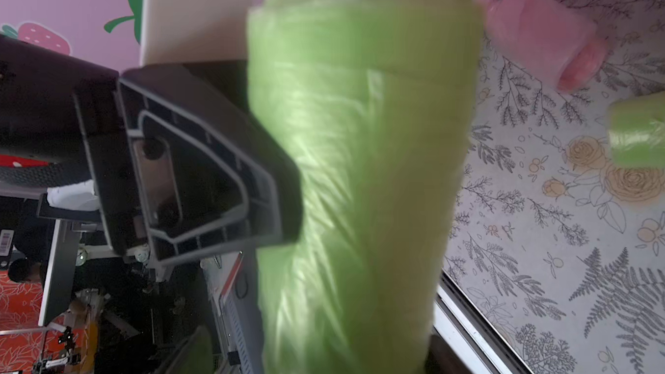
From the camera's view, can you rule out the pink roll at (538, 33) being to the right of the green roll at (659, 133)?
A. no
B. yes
B. yes
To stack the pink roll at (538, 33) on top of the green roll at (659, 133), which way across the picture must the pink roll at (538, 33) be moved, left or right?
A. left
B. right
B. right
